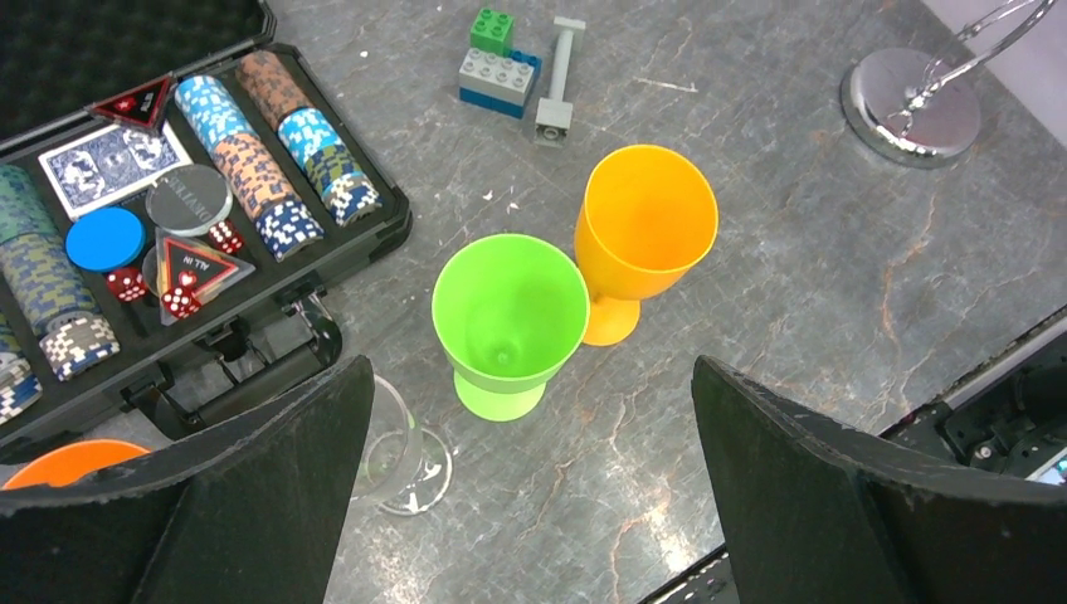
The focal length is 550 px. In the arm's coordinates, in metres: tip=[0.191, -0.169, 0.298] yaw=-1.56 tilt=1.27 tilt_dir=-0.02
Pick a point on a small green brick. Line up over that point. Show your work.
Small green brick: at (491, 30)
Going straight down, the gripper lands at: (504, 468)
Offset right in the image ≈ -0.020 m
Offset up in the image ≈ 0.378 m
Image right, in the arm's axes = (cos(yaw), sin(yaw)) = (cos(-1.56), sin(-1.56)) = (0.011, -1.000)
Image up, in the arm's axes = (-sin(yaw), cos(yaw)) = (1.000, 0.011)
Move = offset right · image right + offset up · image up = -0.020 · (0.011, -1.000) + 0.378 · (1.000, 0.011) = (0.378, 0.024) m
New position = tip + move = (0.191, -0.169) + (0.378, 0.024) = (0.569, -0.145) m
Length of the move = √(0.378² + 0.024²) = 0.379 m
Lined up before the move (within 0.02 m)? 0.379 ≥ 0.02, so no
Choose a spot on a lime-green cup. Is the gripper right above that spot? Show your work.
Lime-green cup: at (508, 290)
Going straight down, the gripper lands at: (504, 468)
Offset right in the image ≈ -0.002 m
Offset up in the image ≈ 0.101 m
Image right, in the arm's axes = (cos(yaw), sin(yaw)) = (cos(-1.56), sin(-1.56)) = (0.011, -1.000)
Image up, in the arm's axes = (-sin(yaw), cos(yaw)) = (1.000, 0.011)
Move = offset right · image right + offset up · image up = -0.002 · (0.011, -1.000) + 0.101 · (1.000, 0.011) = (0.101, 0.003) m
New position = tip + move = (0.191, -0.169) + (0.101, 0.003) = (0.292, -0.166) m
Length of the move = √(0.101² + 0.003²) = 0.101 m
Lined up (within 0.02 m)? 0.101 ≥ 0.02, so no
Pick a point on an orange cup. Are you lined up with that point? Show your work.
Orange cup: at (646, 232)
Going straight down, the gripper lands at: (504, 468)
Offset right in the image ≈ 0.094 m
Offset up in the image ≈ 0.151 m
Image right, in the arm's axes = (cos(yaw), sin(yaw)) = (cos(-1.56), sin(-1.56)) = (0.011, -1.000)
Image up, in the arm's axes = (-sin(yaw), cos(yaw)) = (1.000, 0.011)
Move = offset right · image right + offset up · image up = 0.094 · (0.011, -1.000) + 0.151 · (1.000, 0.011) = (0.152, -0.092) m
New position = tip + move = (0.191, -0.169) + (0.152, -0.092) = (0.343, -0.261) m
Length of the move = √(0.152² + (-0.092)²) = 0.178 m
Lined up (within 0.02 m)? 0.178 ≥ 0.02, so no
